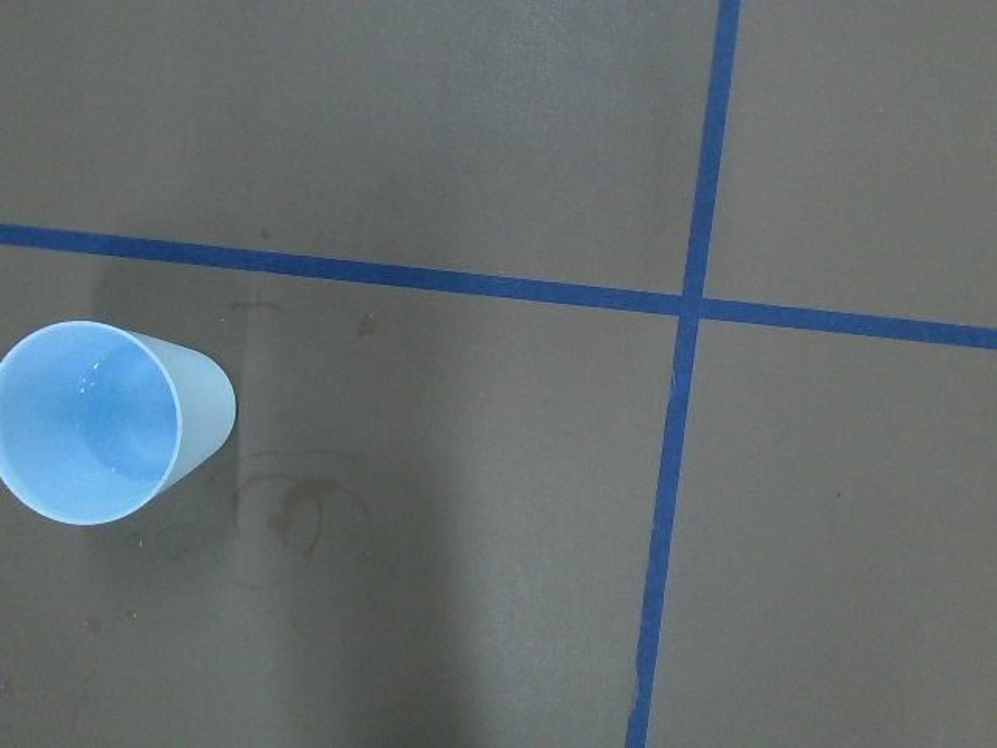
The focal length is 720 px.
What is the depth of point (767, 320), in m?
0.343
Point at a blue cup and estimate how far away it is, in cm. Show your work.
Pixel: (112, 412)
Edges: (117, 329), (117, 518)
Apparent size = 518 - 329 = 189 px
Physical size ~ 8.0 cm
Distance = focal length * physical size / apparent size = 720 * 8.0 / 189 = 30.5 cm
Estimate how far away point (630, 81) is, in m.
0.338
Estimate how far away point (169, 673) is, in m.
0.358
